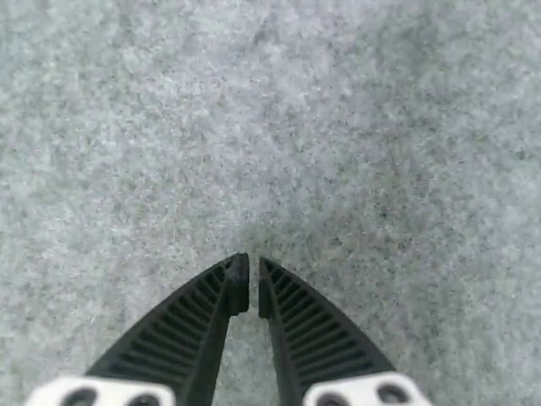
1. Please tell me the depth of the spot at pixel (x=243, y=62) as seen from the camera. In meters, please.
0.147 meters
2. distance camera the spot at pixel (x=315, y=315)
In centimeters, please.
10.3 centimeters
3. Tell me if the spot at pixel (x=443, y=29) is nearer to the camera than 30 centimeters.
yep
